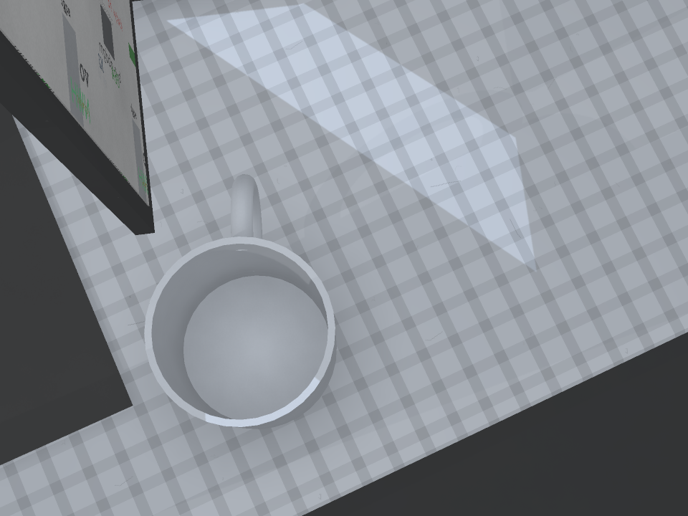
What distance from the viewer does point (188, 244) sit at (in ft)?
1.80

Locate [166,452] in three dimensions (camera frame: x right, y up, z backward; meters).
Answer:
(-0.088, -0.097, -0.533)

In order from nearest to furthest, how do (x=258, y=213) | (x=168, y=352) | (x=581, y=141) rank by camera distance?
(x=168, y=352), (x=258, y=213), (x=581, y=141)

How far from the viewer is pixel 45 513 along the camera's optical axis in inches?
20.78

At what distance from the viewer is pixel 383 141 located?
559 millimetres

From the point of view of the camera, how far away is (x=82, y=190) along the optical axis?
1.820 ft

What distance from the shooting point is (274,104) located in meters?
0.56

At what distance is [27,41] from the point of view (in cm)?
26.9

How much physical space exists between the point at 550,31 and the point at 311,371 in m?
0.22

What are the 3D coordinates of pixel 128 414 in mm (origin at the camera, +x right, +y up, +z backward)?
(-108, -78, -536)

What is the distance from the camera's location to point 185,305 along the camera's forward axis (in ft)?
1.68

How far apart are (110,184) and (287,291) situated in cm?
19.5

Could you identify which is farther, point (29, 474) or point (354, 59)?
point (354, 59)

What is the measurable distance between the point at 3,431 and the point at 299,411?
6.08 inches

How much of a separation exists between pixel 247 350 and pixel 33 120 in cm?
26.8

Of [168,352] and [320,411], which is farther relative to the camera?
[320,411]

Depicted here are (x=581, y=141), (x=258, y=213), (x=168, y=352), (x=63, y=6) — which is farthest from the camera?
(x=581, y=141)

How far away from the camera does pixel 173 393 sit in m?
0.44

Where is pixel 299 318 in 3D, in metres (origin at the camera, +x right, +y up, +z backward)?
(-0.022, -0.030, -0.540)

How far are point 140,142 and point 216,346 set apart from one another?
0.462 feet

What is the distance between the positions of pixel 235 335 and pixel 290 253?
9.9cm

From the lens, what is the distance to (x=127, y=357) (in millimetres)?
541
